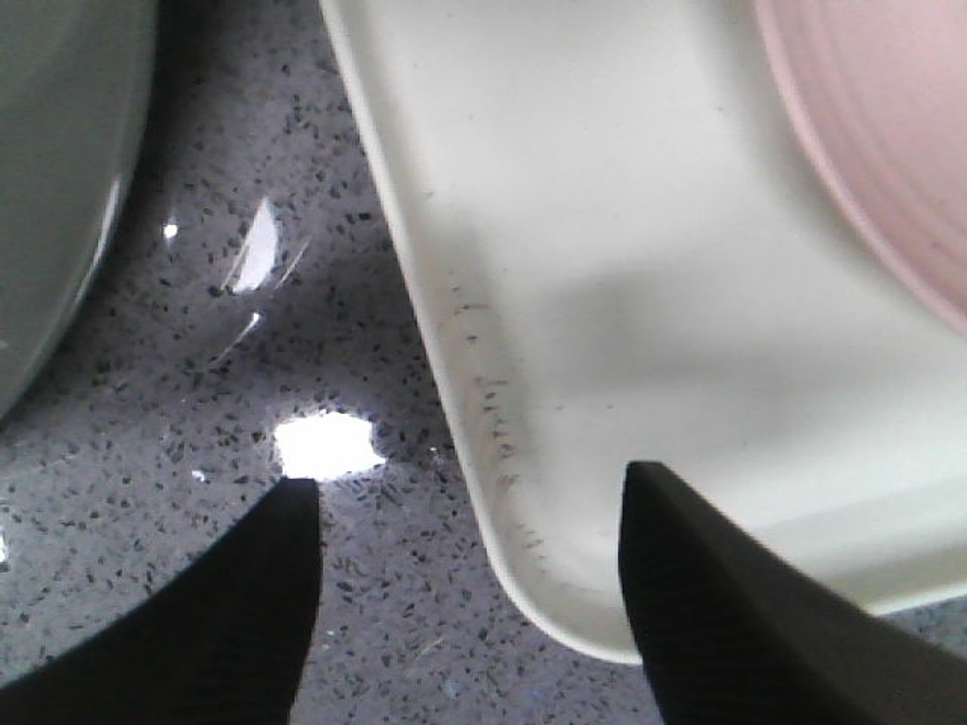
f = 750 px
Is the pink plate left or right of the gripper, and by how much, in millimeters? Answer in a sentence.

Measured sideways from the fingers, the position of the pink plate is 81 mm to the right.

To aim straight at the pink plate, how far up or down in the end effector's frame should the gripper travel, in millimeters? Answer in a sentence.

From the hand camera's perspective, the pink plate is offset from the gripper centerline by 65 mm up.

How far into the scene is the pink plate, counting from the camera, in millimeters? Answer in a sentence.

The range from the camera to the pink plate is 150 mm.

